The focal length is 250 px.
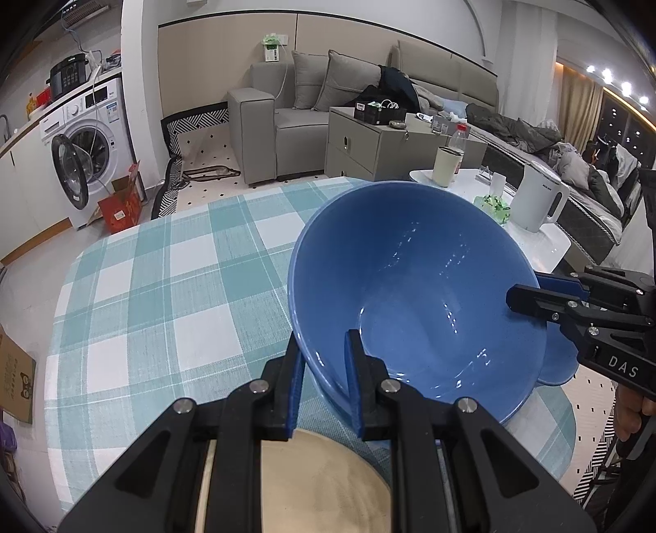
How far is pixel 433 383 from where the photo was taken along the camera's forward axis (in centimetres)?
15.6

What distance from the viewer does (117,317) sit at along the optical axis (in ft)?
0.835

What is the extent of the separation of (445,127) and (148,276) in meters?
1.133

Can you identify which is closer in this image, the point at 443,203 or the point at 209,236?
the point at 443,203

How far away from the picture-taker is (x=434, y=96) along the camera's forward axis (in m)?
1.366

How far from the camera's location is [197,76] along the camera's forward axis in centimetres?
122.3

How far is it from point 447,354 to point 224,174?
1.662 m

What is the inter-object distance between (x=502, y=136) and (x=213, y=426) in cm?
228.0

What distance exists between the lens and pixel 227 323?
0.903ft

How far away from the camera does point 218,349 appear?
0.823 feet

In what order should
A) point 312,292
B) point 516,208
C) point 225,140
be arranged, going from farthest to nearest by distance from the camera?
point 225,140
point 516,208
point 312,292

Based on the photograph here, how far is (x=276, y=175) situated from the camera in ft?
4.504

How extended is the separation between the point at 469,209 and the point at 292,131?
1277mm

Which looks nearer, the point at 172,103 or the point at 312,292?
the point at 312,292

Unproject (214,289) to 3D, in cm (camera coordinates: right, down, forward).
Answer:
(-14.6, 2.3, 30.6)

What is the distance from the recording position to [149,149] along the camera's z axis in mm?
1072

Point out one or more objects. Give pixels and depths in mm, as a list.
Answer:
- checked tablecloth (163, 307): 278 mm
- large blue bowl (413, 295): 194 mm
- tan plate (320, 484): 153 mm

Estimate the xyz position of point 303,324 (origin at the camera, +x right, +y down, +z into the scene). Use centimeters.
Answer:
(-1.1, 2.5, 11.6)
